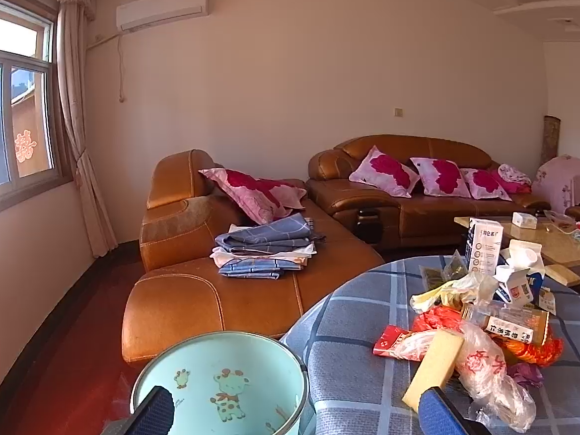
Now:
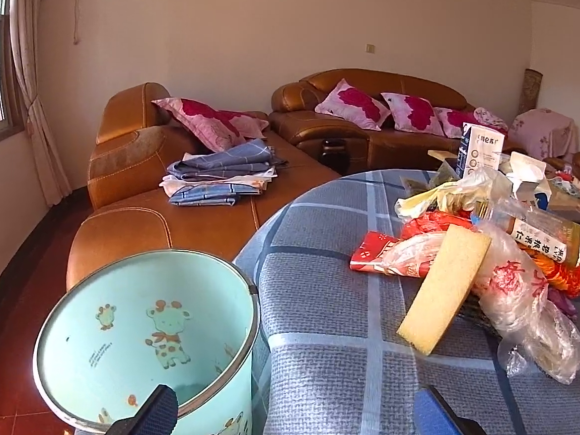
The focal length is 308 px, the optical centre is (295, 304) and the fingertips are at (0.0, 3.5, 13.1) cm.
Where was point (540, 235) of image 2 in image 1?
[510, 325]
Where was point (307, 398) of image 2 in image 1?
out of view
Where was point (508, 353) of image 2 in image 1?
[476, 412]
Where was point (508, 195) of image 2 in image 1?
[493, 291]
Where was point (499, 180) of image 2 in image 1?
[486, 281]
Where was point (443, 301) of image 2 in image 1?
[432, 379]
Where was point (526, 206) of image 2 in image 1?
[513, 294]
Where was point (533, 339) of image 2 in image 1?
[495, 403]
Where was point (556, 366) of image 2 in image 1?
[513, 420]
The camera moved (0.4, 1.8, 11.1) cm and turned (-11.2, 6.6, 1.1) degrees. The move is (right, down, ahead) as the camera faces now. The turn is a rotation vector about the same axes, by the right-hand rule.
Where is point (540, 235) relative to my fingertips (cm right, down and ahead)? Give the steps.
Same point in image 1: (510, 325)
Lens distortion: too large to triangulate
Depth: about 17.6 cm
Right of the camera: about 18.8 cm
Down from the camera: about -5.3 cm
From the fingertips = (right, down, depth) - fingertips = (18.8, -5.3, 17.6) - (0.0, 3.5, 13.1) = (18.8, -8.8, 4.5) cm
Between the fingers? no
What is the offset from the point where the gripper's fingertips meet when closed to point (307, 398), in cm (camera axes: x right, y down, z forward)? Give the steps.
Same point in image 1: out of view, so can't triangulate
Depth: about 17.7 cm
Right of the camera: about 0.7 cm
Down from the camera: about 5.6 cm
From the fingertips = (right, down, depth) - fingertips = (0.7, 5.6, 17.7) - (0.0, 3.5, 13.1) = (0.7, 2.1, 4.6) cm
Between the fingers? no
